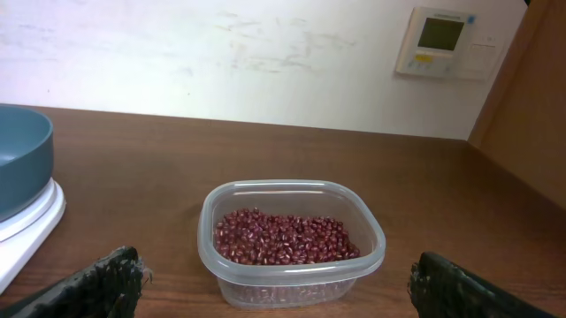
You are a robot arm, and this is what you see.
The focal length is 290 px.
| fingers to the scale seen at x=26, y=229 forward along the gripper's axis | 14.5 cm |
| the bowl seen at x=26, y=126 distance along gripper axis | 22.9 cm |
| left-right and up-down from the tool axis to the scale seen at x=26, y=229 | left 24.3 cm; down 10.3 cm |
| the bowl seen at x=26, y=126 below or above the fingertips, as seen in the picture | above |
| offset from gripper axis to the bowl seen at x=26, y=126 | left 28.4 cm; down 2.8 cm |
